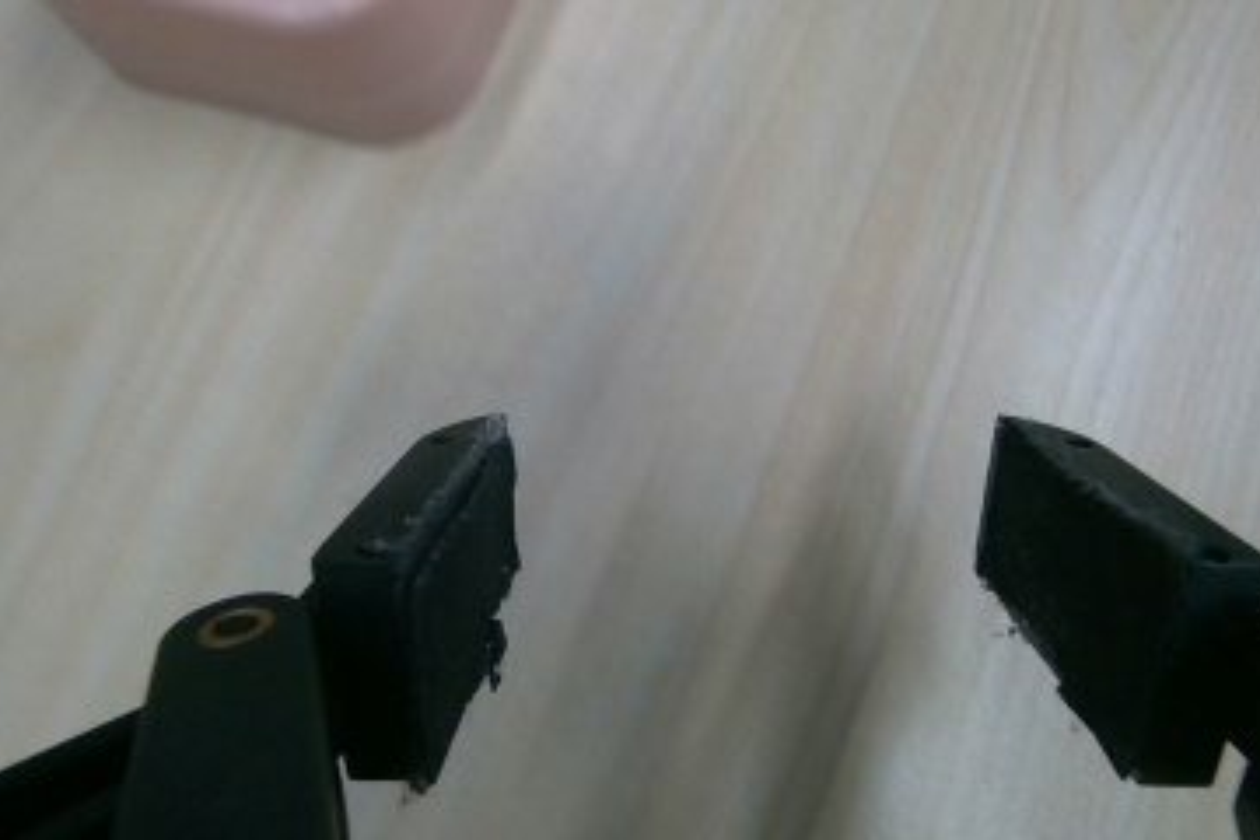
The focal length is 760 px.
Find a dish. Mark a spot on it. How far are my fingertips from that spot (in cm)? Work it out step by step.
Where the fingertips would meet: at (747, 470), depth ≈ 11.4 cm
Dish: at (288, 61), depth ≈ 13.0 cm
Ahead = object depth - fingertip depth = 13.0 - 11.4 = 1.6 cm
Right of the fingertips ≈ -7.7 cm
Down from the fingertips ≈ -6.9 cm
Straight-line distance = √(ahead² + right² + down²) = √(1.6² + (-7.7)² + (-6.9)²) = 10.5 cm
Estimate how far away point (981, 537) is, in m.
0.11
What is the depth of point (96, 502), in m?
0.14
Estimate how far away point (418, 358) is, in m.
0.14
